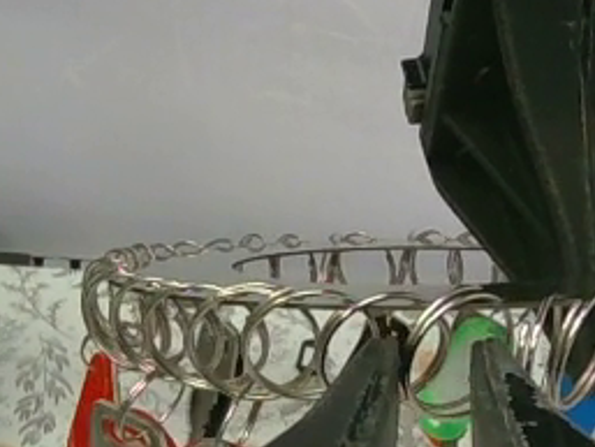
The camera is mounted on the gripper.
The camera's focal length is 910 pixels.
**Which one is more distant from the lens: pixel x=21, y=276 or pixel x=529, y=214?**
Probably pixel x=21, y=276.

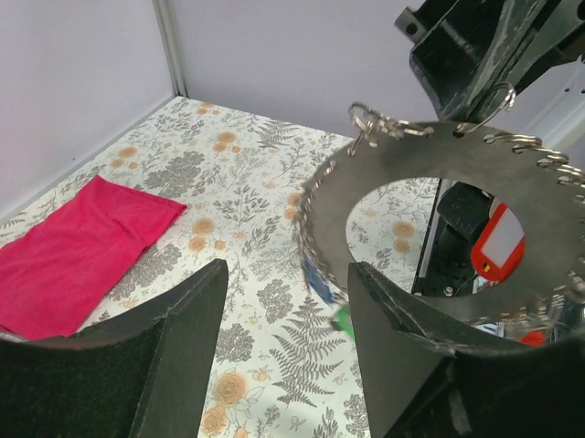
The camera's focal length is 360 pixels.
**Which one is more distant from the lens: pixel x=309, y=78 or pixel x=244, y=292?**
Probably pixel x=309, y=78.

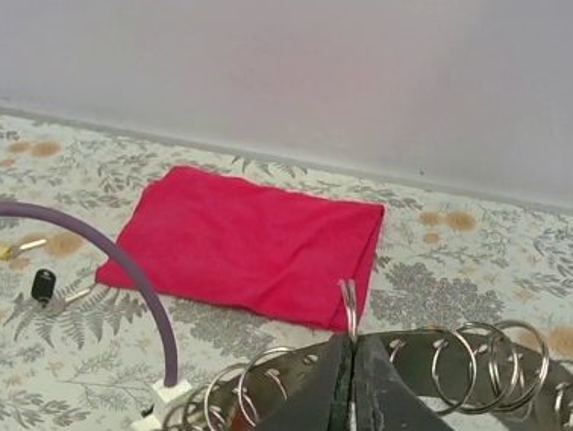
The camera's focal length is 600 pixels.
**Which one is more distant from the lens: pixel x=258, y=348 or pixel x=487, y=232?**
Probably pixel x=487, y=232.

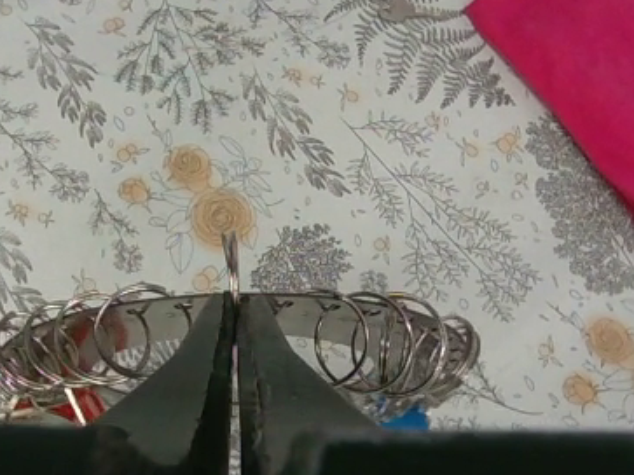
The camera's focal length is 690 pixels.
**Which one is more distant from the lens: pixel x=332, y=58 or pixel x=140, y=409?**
Probably pixel x=332, y=58.

